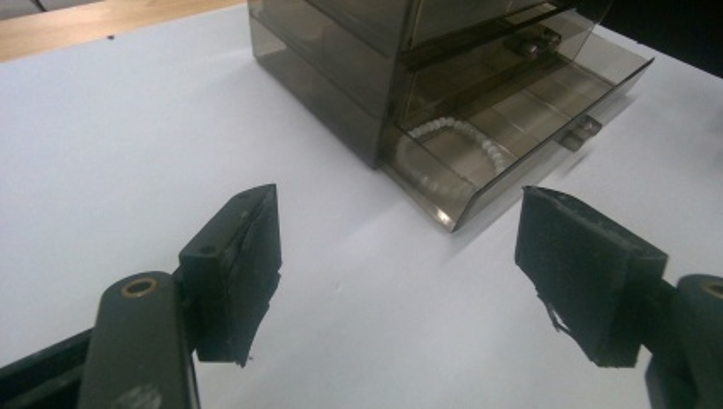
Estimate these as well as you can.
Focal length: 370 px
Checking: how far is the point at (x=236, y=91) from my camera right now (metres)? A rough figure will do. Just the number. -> 0.25
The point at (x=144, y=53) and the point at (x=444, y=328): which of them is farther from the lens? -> point at (x=144, y=53)
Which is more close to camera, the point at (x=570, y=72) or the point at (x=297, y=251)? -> point at (x=297, y=251)
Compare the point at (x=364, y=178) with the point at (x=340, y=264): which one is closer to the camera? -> point at (x=340, y=264)
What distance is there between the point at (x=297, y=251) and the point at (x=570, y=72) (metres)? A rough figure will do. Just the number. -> 0.28
